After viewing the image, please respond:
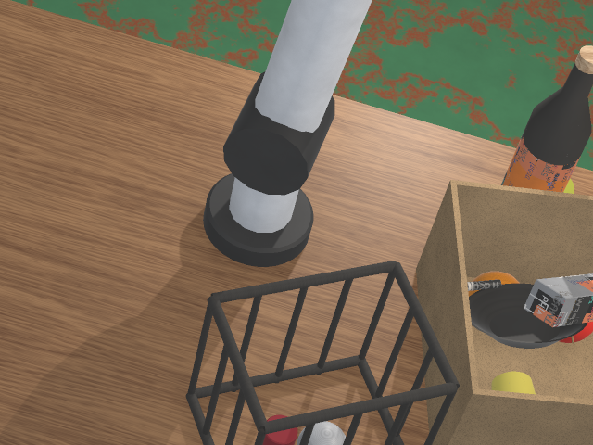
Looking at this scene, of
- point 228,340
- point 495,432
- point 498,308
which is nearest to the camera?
point 228,340

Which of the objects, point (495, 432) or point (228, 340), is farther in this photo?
point (495, 432)

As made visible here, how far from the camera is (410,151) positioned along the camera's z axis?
6.673ft

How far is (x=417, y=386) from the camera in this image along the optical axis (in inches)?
64.64

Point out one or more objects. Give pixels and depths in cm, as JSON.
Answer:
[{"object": "plate", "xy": [512, 320], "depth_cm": 177.0}]

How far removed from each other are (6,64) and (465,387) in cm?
78.6

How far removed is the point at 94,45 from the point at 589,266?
2.373ft

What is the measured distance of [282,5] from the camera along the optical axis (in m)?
3.190

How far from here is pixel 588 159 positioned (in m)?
3.057

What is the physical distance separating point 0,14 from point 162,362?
0.599 metres

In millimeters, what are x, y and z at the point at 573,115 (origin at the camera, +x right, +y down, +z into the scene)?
(330, -128, 1808)

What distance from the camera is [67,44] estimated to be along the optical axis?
6.718 ft

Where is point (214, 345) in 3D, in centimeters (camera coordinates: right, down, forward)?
(-9.6, 14.4, 177.2)

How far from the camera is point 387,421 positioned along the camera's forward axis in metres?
1.731

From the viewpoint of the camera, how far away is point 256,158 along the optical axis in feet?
5.684

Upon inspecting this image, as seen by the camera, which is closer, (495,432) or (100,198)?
(495,432)

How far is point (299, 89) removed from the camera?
5.443 feet

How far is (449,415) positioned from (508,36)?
5.675 feet
